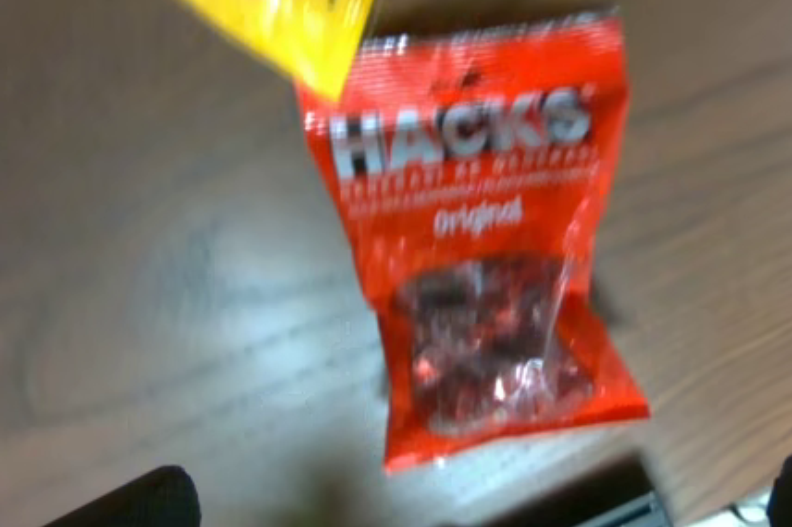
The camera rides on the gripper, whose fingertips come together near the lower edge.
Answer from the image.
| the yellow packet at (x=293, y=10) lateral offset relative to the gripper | 5 cm to the left. |
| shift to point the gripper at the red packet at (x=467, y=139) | 0 cm to the left / 3 cm up. |
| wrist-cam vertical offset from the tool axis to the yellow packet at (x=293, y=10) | 7 cm up. |
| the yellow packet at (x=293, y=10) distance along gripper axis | 11 cm. |
